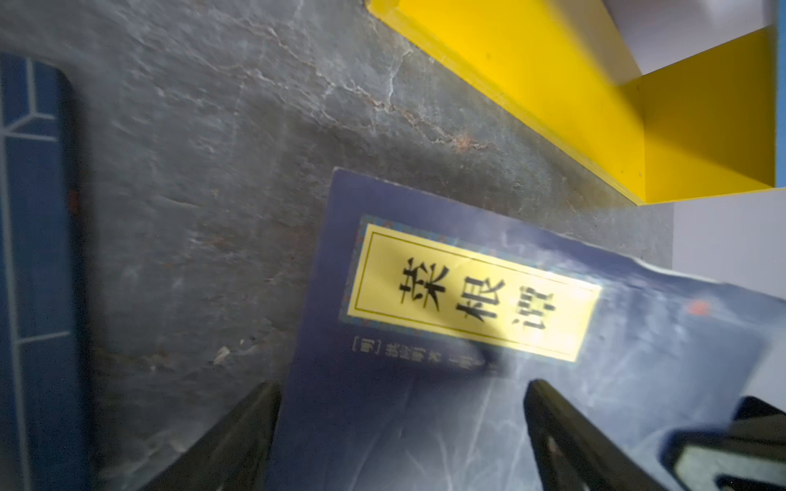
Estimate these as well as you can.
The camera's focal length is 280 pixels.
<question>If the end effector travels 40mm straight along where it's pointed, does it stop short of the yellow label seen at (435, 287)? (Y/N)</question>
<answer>N</answer>
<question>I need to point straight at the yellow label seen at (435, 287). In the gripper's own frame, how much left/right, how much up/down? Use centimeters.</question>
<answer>1.4cm to the right, then 3.2cm up</answer>
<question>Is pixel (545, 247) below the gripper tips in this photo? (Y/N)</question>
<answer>N</answer>
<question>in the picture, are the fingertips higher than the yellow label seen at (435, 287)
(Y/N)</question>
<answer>N</answer>
